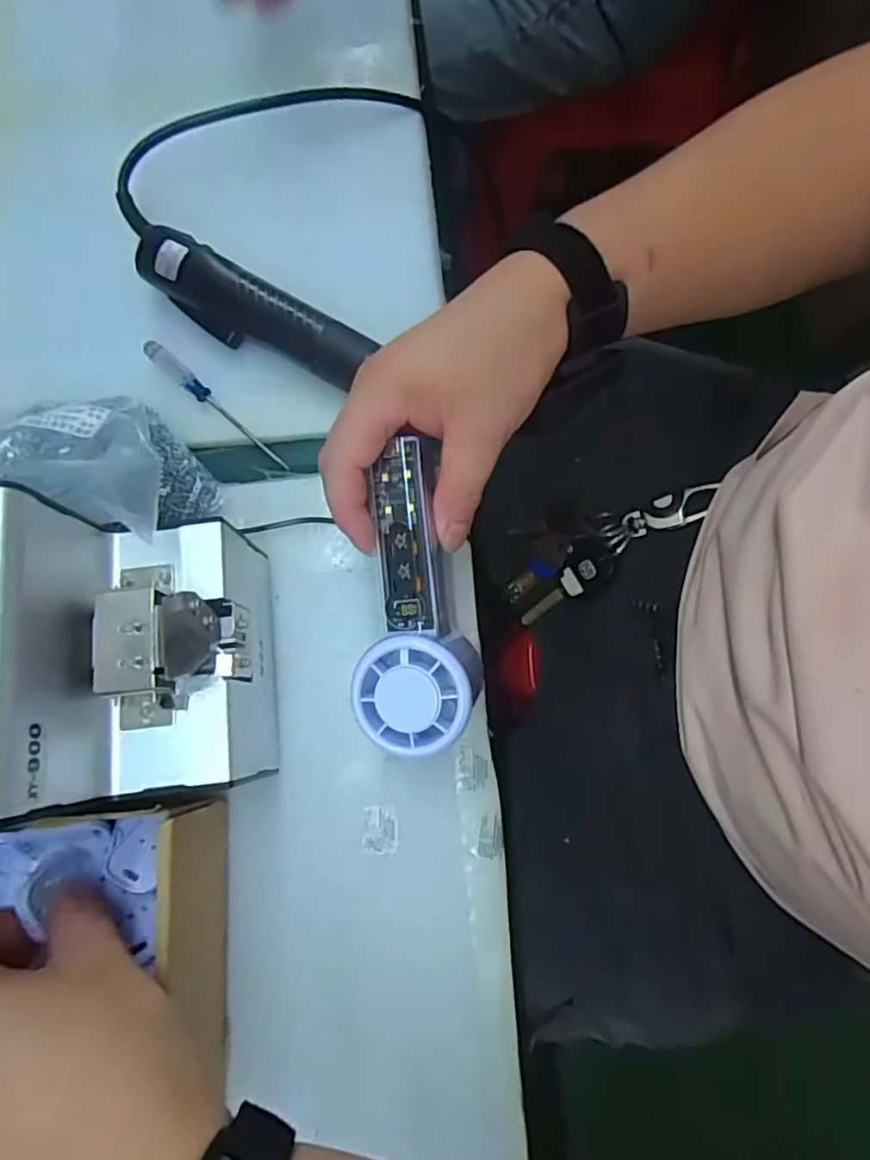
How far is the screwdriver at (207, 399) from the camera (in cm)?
38.4
